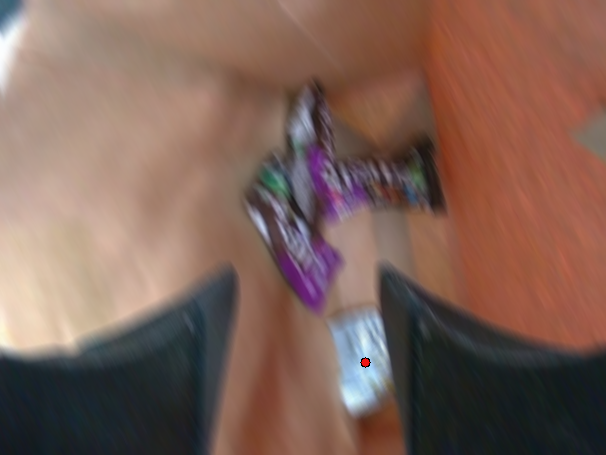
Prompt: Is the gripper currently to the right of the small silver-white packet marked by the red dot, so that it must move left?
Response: no

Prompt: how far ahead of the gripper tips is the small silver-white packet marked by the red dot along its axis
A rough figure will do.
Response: 37 millimeters

